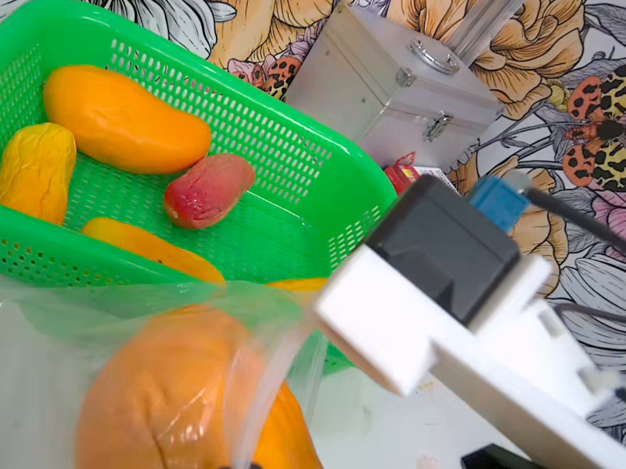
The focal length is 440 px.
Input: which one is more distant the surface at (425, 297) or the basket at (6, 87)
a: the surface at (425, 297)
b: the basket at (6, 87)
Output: b
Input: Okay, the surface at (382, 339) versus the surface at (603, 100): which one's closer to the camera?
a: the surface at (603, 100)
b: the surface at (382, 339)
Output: b
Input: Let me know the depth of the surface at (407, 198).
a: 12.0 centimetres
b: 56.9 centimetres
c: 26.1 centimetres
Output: a
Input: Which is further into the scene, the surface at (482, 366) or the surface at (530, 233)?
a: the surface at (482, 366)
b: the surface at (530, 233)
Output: b
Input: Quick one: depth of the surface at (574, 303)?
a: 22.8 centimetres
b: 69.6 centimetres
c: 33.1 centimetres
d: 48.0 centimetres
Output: b
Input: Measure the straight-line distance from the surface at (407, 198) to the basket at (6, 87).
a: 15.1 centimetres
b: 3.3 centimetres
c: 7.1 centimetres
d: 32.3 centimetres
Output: d
